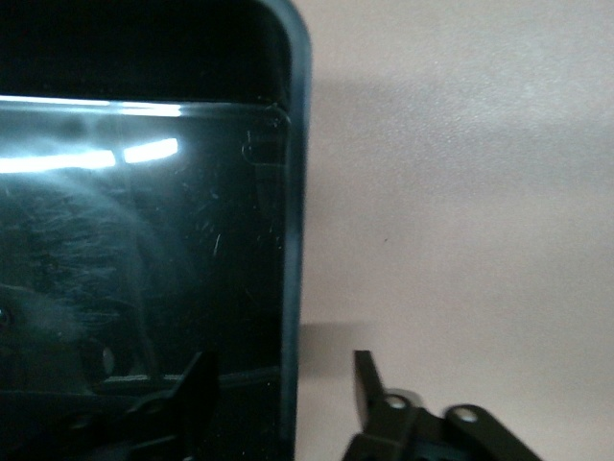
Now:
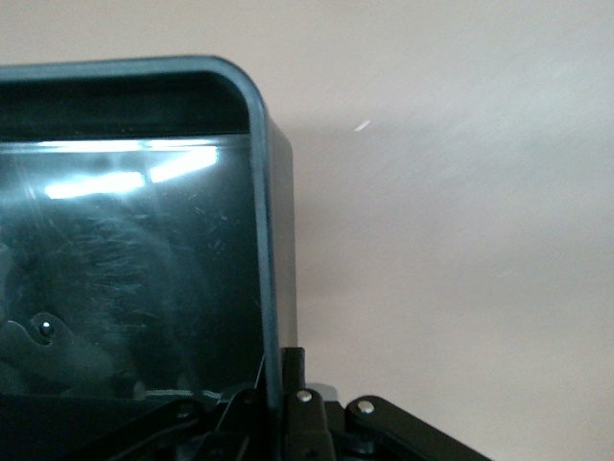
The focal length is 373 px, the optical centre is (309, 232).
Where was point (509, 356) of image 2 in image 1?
out of view
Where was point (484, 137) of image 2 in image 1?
out of view
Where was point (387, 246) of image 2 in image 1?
[551, 118]
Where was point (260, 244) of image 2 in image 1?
moved
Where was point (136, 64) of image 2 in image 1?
out of view
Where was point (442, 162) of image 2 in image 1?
out of view
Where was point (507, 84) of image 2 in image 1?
out of view
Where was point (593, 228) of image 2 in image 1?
out of view
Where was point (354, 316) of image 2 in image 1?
[480, 234]
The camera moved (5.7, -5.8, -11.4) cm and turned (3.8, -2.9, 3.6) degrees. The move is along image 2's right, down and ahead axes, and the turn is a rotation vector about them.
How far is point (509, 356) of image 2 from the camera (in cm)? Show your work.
Match in image 1: out of view, so can't triangulate
Estimated depth ~ 28.4 cm
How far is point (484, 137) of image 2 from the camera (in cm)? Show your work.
Match in image 1: out of view, so can't triangulate
Estimated depth ~ 26.1 cm
